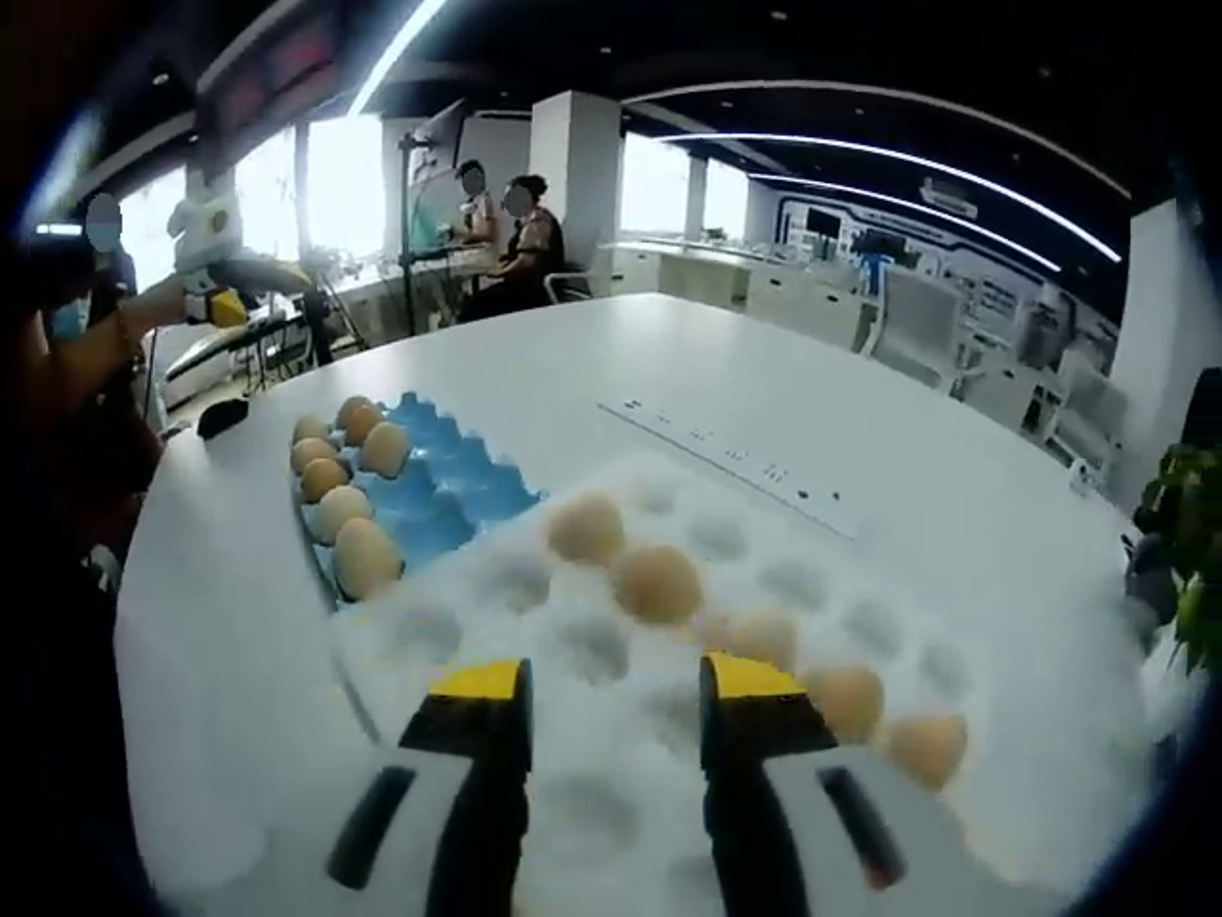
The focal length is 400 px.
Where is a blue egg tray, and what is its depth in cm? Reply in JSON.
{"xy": [451, 491], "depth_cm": 23.2}
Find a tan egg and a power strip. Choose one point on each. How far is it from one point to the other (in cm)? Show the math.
Tan egg: pixel (587, 526), depth ~ 20.2 cm
Power strip: pixel (766, 476), depth ~ 32.4 cm
Difference across the image ~ 14.4 cm
Depth difference = 32.4 - 20.2 = 12.2 cm
Straight-line distance = sqrt(difference across the image**2 + depth difference**2) = sqrt(14.4**2 + 12.2**2) = 18.9 cm
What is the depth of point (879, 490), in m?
0.314
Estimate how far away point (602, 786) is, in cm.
10.9
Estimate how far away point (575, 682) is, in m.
0.145
